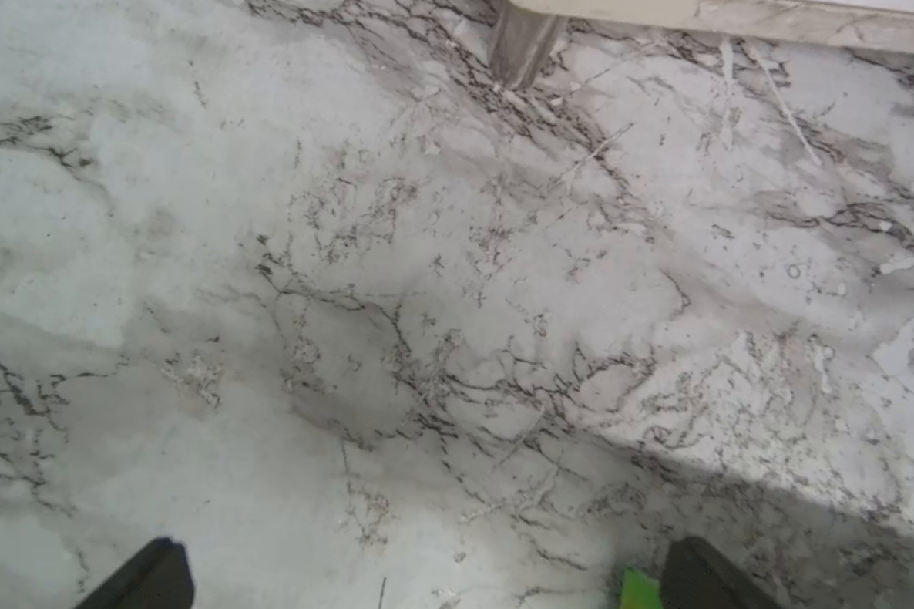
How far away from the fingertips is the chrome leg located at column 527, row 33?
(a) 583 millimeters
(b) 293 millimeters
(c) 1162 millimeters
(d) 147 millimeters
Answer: d
